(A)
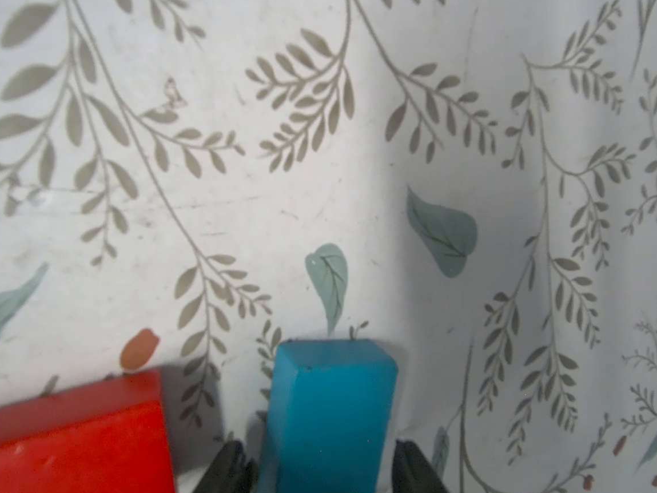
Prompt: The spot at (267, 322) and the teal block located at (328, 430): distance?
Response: My estimate is 29 mm.

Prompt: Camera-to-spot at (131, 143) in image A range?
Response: That's 79 mm.

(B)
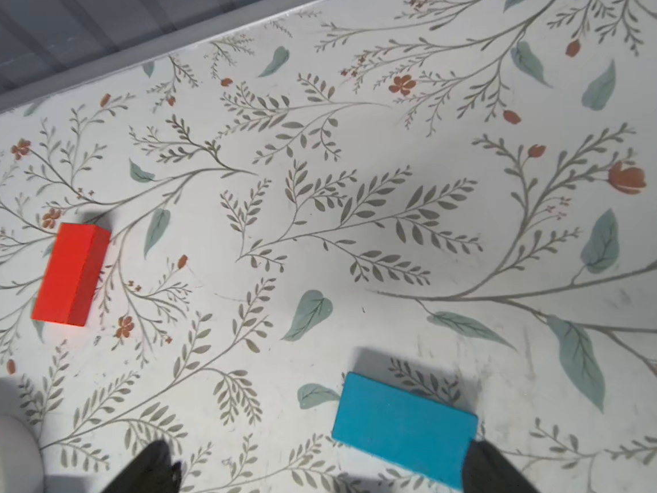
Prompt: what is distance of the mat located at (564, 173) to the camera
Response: I'd estimate 202 mm.

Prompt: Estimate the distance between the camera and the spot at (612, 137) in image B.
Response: It's 201 mm away.

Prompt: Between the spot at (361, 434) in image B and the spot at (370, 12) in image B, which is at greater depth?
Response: The spot at (370, 12) in image B is deeper.

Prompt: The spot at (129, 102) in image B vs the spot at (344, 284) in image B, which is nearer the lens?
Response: The spot at (344, 284) in image B is in front.

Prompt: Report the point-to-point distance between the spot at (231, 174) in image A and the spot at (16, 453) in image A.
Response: Best guess: 64 mm.

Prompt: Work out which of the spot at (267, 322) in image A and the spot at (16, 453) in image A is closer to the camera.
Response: The spot at (16, 453) in image A is closest.

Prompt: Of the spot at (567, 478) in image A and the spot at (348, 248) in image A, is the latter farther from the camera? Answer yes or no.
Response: No

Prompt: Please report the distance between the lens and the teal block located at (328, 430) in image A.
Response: Roughly 95 mm from the viewpoint.

